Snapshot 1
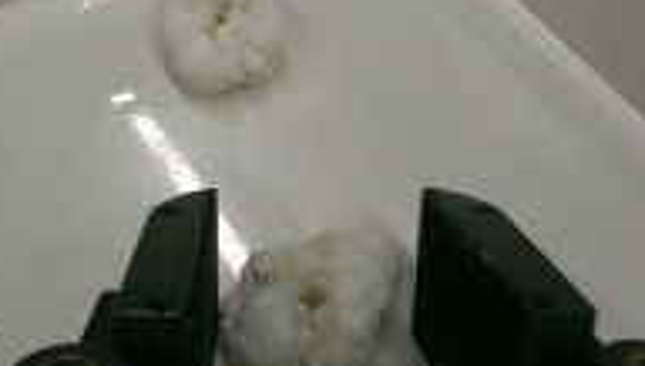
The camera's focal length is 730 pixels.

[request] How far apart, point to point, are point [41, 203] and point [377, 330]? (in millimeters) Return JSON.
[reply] {"value_mm": 59}
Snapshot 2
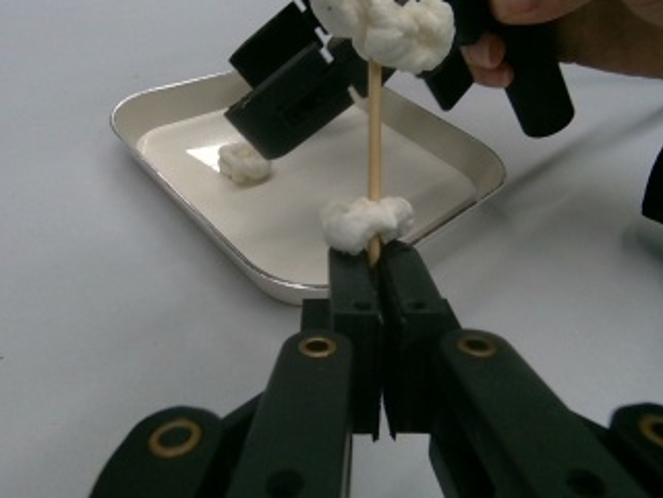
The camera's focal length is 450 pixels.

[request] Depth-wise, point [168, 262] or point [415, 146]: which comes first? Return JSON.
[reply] {"value": "point [168, 262]"}
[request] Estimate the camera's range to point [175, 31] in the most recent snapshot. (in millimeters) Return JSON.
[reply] {"value_mm": 320}
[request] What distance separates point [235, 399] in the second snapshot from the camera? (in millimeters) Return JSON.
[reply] {"value_mm": 134}
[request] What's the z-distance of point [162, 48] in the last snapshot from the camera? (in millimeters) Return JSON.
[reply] {"value_mm": 296}
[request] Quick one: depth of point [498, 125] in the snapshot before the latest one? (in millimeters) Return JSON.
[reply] {"value_mm": 130}
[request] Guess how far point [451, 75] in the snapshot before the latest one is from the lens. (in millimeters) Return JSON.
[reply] {"value_mm": 135}
